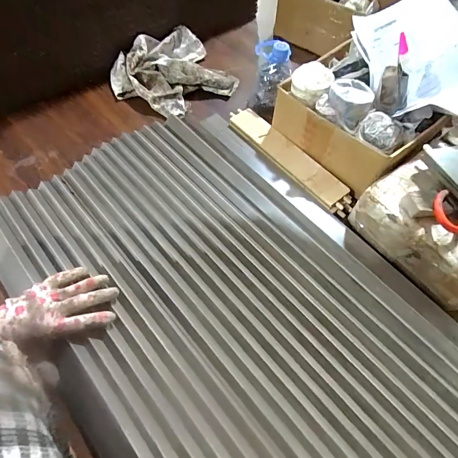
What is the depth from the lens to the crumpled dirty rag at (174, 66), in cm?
75.4
